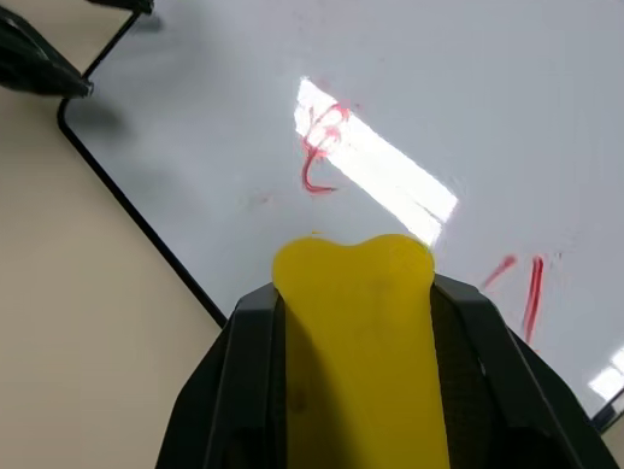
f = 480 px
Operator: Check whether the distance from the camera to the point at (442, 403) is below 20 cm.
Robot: yes
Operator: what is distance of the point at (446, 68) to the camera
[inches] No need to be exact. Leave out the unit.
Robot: 8
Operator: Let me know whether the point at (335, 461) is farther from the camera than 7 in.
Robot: no
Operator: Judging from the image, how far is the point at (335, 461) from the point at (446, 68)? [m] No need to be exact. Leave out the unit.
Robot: 0.16
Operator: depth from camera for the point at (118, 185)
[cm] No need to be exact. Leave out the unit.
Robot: 23
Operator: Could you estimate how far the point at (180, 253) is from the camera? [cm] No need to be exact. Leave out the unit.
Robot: 21
